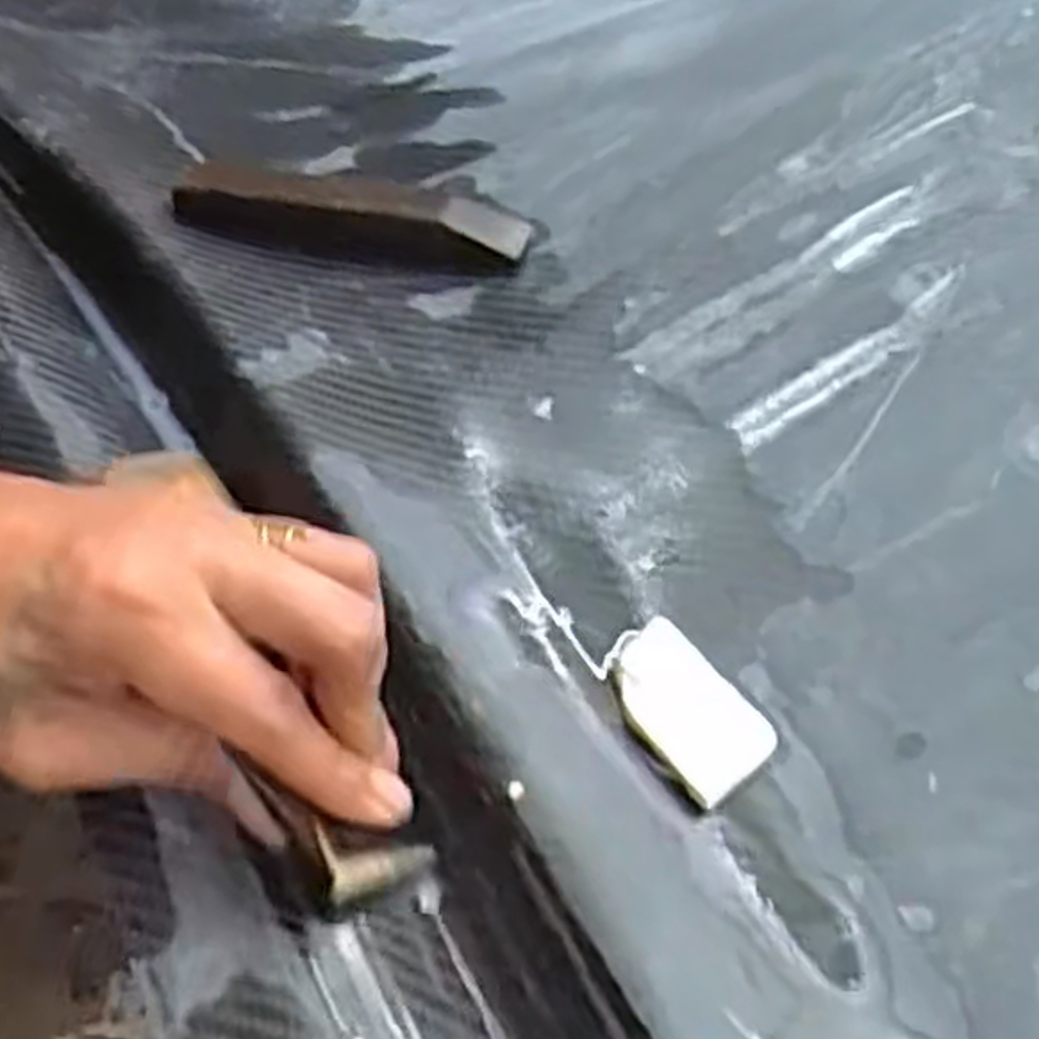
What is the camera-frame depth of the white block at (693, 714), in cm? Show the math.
Edge pixels: (619, 641), (748, 782)
Real size across the line of sight ≈ 5.1 cm
Size in pixels = √((748 − 619)² + (782 − 641)²) = 191 px
Focal length ≈ 1160 px
Distance from the camera = focal length × real size ÷ size in pixels = 1160 × 5.1 ÷ 191 = 31.0 cm
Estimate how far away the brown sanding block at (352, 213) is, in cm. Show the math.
Edge pixels: (171, 197), (533, 240)
Real size across the line of sight ≈ 13.7 cm
Size in pixels = √((533 − 171)² + (240 − 197)²) = 365 px
Distance from the camera = focal length × real size ÷ size in pixels = 1160 × 13.7 ÷ 365 = 43.5 cm
